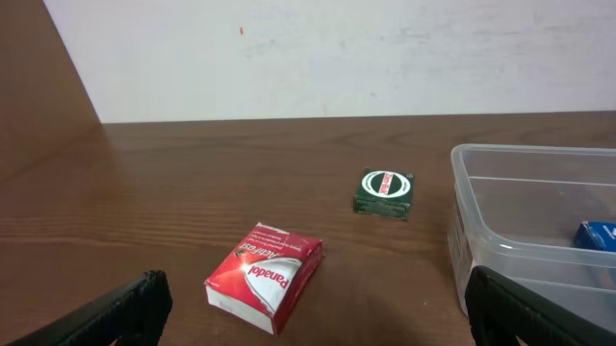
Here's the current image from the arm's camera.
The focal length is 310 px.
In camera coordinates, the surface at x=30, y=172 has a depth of 52.9 centimetres.
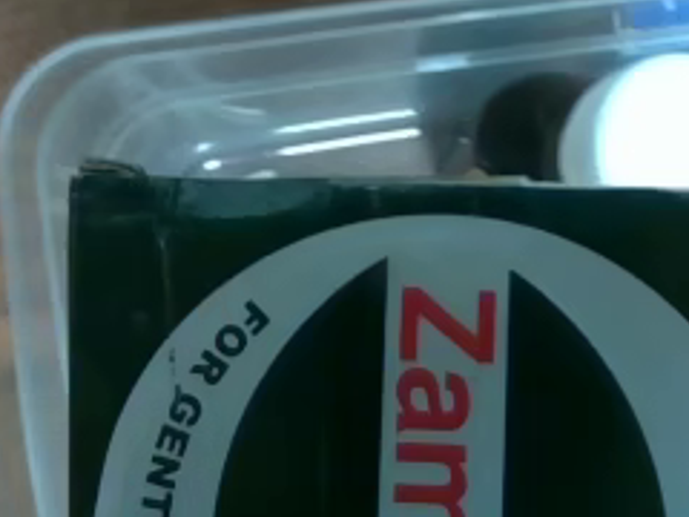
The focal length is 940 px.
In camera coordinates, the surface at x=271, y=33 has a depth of 15.9 centimetres.
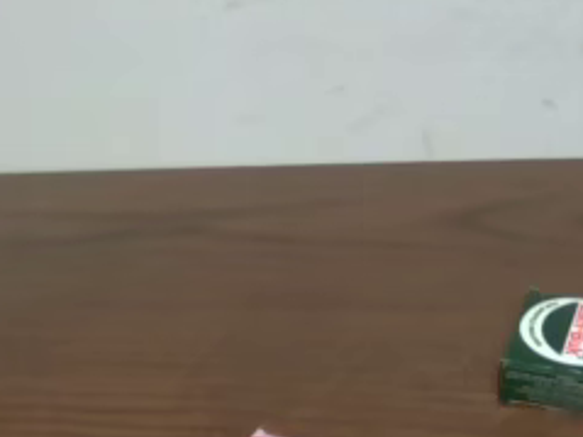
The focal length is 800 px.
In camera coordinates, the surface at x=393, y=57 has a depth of 58.8 centimetres.
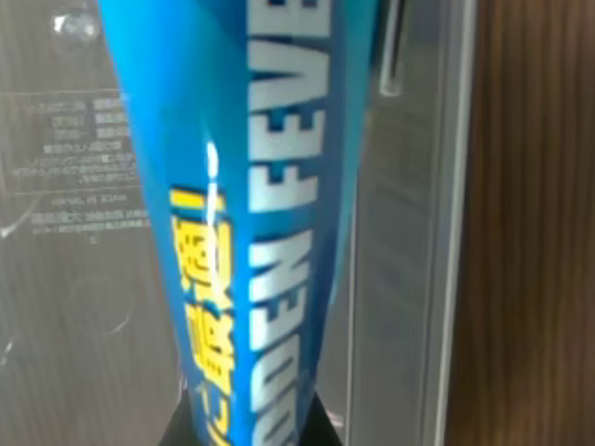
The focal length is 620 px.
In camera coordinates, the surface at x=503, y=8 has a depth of 19.3 centimetres.
